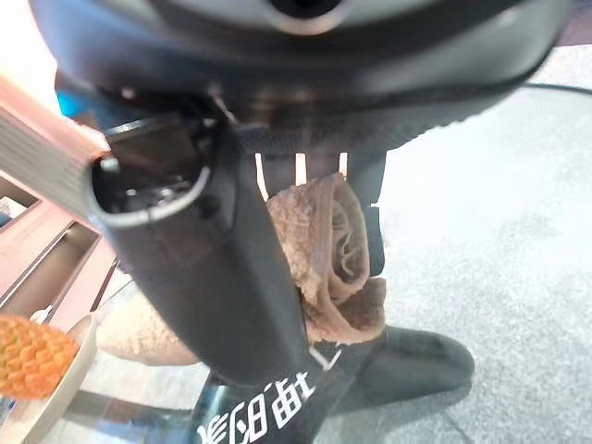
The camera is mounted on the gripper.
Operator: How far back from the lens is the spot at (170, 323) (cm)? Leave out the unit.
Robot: 7.6
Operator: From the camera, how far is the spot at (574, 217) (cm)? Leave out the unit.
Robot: 43.5
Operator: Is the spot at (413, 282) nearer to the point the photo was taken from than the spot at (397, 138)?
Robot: nope
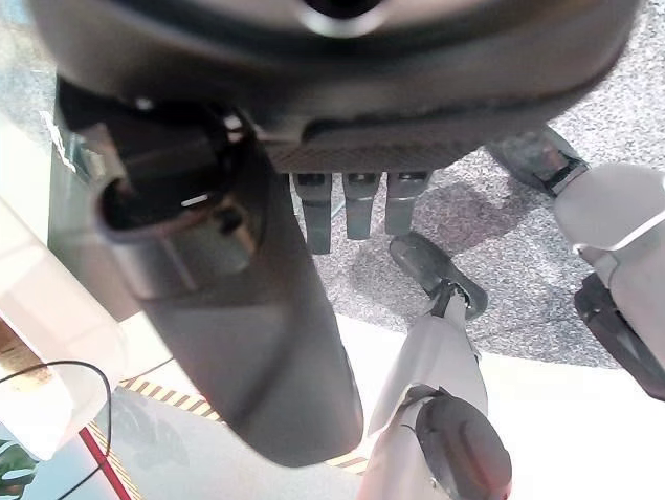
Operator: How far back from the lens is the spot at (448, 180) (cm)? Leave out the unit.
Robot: 59.4
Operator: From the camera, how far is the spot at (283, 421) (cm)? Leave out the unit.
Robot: 8.2
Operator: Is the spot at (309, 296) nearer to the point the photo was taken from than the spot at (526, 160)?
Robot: yep
